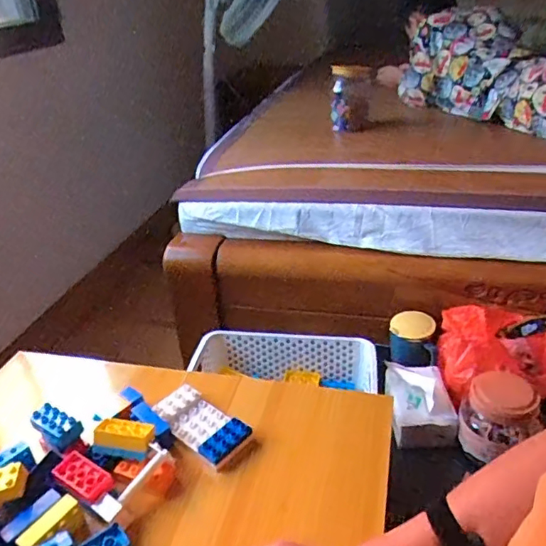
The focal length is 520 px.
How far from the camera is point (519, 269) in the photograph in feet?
3.247

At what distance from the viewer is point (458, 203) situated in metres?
1.019

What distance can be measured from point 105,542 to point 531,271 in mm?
850

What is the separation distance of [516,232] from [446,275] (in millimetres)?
154

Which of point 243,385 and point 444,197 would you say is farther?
point 444,197

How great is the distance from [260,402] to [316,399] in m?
0.077

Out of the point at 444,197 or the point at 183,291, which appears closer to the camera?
the point at 444,197

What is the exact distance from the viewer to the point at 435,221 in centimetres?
101.3

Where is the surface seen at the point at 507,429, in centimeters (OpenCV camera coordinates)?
(36.0, 24.0, 80.2)

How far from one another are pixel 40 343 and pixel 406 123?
1.312m

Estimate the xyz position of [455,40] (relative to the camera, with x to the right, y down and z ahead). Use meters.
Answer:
(0.608, -0.776, 1.744)

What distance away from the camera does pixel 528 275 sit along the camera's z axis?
3.253 feet

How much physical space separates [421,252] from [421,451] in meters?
0.378

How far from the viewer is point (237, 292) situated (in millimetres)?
1192

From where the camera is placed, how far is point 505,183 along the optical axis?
3.662 feet

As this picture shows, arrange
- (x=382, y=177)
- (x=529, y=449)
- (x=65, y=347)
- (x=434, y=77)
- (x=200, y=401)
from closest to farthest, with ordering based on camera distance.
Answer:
(x=529, y=449), (x=200, y=401), (x=382, y=177), (x=65, y=347), (x=434, y=77)

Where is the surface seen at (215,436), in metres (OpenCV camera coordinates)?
(-0.070, 0.200, 0.637)

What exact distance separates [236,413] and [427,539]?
1.134 feet

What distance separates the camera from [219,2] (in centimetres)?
198.5

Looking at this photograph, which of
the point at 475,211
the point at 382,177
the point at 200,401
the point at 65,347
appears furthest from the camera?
the point at 65,347

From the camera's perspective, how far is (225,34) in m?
2.251

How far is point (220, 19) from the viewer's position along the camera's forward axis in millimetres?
2142

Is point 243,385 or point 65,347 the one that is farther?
point 65,347
